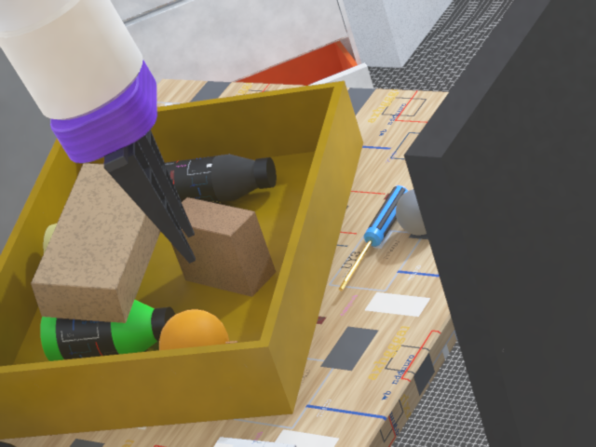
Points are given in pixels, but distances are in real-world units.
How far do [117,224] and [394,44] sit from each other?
1861 millimetres

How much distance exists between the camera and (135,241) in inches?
67.23

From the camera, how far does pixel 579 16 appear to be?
3.349 feet

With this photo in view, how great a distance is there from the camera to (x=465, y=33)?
3.595 m

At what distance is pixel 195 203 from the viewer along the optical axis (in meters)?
1.779

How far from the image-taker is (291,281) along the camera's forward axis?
165.1cm

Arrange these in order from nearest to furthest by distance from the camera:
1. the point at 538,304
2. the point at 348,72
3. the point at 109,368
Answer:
the point at 538,304 < the point at 109,368 < the point at 348,72

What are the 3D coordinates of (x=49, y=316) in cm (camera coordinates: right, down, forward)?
(-22.1, 8.2, 171.2)

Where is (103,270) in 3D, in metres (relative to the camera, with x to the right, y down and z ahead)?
(-0.170, 0.041, 1.684)

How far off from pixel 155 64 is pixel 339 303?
1.277m

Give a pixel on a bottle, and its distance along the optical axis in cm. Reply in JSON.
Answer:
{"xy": [103, 334], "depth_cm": 170.9}

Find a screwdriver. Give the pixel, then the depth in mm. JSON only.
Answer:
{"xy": [378, 227], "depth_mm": 1770}

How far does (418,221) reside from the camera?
1.746 meters

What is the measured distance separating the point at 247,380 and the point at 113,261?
17.9 cm

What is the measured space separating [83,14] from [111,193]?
2.320 ft

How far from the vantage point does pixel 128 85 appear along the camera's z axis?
108.4 centimetres

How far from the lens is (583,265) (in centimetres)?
105.1

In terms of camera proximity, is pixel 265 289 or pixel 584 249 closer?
pixel 584 249

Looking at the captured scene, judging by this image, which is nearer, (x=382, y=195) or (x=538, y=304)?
(x=538, y=304)
